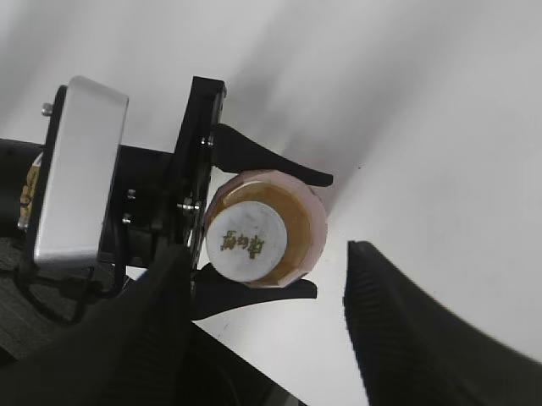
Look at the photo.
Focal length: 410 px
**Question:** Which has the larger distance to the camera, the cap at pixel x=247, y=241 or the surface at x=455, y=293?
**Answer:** The surface at x=455, y=293 is the farther one.

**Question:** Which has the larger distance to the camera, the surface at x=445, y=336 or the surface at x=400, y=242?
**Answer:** The surface at x=400, y=242 is the farther one.

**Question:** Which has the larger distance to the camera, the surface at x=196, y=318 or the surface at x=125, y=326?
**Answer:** The surface at x=196, y=318 is the farther one.

